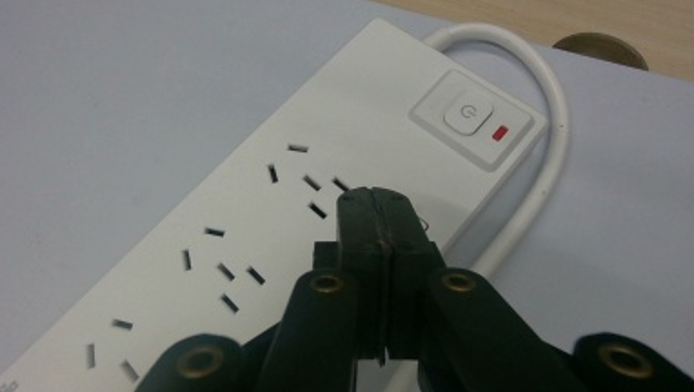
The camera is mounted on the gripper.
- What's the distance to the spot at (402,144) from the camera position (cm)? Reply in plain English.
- Somewhere near 14.8 cm.
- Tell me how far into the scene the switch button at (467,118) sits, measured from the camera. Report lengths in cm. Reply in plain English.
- Depth: 14.6 cm.
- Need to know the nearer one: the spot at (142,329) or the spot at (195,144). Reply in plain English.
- The closer one is the spot at (142,329).
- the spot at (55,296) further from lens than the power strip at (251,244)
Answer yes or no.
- Yes
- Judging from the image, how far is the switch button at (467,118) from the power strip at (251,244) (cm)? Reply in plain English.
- Straight line: 9.1 cm.
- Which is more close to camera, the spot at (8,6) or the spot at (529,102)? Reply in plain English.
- The spot at (529,102) is the nearer one.
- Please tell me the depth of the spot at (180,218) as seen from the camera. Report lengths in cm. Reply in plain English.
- It's 14.6 cm away.
